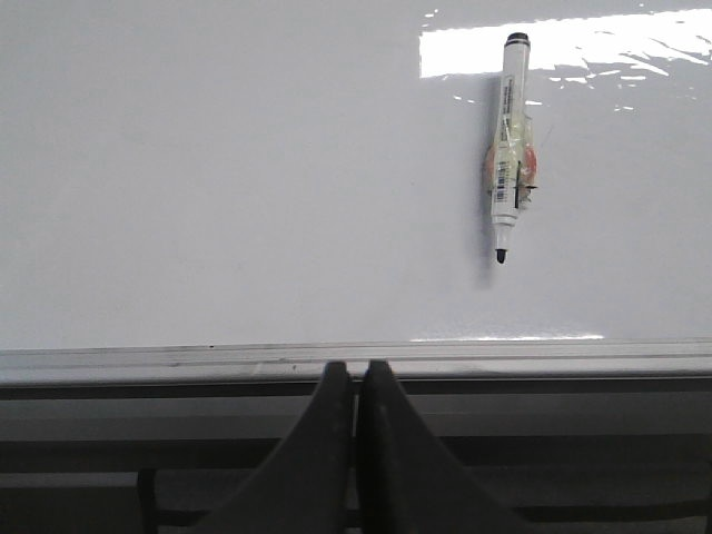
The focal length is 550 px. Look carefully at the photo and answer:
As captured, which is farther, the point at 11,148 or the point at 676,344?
the point at 11,148

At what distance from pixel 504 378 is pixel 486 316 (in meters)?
0.036

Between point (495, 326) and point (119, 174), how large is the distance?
243mm

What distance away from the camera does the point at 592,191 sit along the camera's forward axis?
1.089 feet

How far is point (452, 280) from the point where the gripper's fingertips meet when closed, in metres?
0.214

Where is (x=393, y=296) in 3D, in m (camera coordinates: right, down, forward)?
(0.021, 0.030, 0.320)

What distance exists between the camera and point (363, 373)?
10.5cm

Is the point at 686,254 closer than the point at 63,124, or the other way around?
the point at 686,254

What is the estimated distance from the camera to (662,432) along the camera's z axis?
0.358 metres

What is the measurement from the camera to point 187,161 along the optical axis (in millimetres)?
339

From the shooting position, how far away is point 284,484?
0.231ft

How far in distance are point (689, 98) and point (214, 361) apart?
0.327m

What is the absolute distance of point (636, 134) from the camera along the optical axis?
33.9 centimetres

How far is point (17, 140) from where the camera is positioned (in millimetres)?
343

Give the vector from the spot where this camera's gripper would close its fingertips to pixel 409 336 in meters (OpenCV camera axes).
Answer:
(0.031, 0.020, 0.200)

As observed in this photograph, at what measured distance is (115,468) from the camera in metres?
0.330

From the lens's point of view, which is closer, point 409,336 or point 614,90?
point 409,336

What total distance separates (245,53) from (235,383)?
20.5 cm

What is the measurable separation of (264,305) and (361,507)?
225 millimetres

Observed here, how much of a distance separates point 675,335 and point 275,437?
236 mm

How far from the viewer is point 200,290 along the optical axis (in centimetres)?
32.2

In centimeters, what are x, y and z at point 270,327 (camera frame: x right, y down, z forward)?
(-5.0, 4.8, 31.7)

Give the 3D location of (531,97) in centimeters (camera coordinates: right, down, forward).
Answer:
(10.9, -9.2, 34.5)

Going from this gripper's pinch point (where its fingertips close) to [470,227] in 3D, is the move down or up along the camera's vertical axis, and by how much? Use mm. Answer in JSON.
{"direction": "up", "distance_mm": 43}

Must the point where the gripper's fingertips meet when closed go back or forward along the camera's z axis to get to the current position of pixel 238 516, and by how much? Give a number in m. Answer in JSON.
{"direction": "back", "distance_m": 0.053}
